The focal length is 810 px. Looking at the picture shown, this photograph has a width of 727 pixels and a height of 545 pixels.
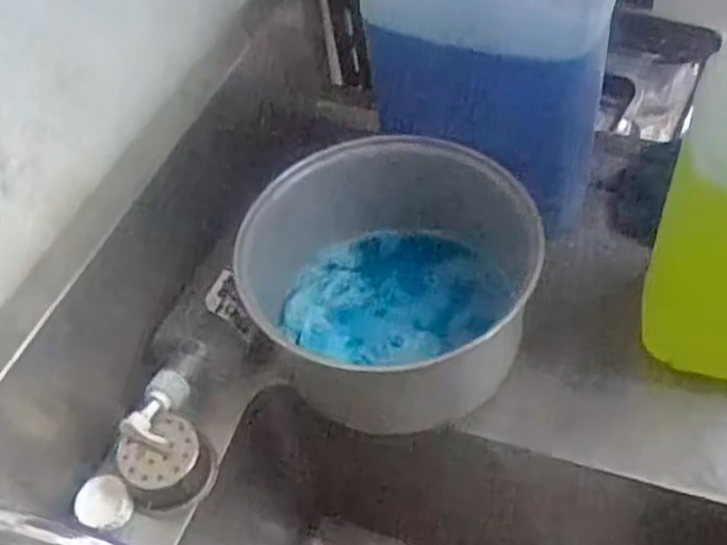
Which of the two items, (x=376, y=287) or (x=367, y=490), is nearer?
(x=376, y=287)

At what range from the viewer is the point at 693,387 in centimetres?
65.2

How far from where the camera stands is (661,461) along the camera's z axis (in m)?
0.62

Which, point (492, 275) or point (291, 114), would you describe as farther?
point (291, 114)

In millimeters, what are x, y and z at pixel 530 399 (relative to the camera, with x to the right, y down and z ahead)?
(133, 101, 636)

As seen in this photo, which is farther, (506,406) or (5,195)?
(506,406)

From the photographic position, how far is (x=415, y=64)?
2.310ft

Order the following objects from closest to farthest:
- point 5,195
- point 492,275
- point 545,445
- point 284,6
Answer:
point 5,195 → point 545,445 → point 492,275 → point 284,6

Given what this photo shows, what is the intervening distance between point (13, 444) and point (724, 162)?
0.52 meters

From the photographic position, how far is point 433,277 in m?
0.74

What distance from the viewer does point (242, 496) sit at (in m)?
0.89

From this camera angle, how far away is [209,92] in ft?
2.80

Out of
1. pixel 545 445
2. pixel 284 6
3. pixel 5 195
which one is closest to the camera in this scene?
pixel 5 195

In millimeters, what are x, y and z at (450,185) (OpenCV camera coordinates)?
(78, -77, 711)

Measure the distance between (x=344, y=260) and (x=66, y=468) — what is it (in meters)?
0.30

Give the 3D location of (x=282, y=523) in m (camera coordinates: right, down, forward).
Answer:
(-0.089, 0.278, 0.900)

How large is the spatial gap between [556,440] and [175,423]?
11.79 inches

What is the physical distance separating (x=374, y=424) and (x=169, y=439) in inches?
6.31

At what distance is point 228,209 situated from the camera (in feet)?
2.94

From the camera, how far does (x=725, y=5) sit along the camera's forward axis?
1.11 metres

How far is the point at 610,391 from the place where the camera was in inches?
25.58

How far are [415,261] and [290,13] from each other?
1.011ft

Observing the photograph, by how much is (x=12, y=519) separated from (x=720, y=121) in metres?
0.43
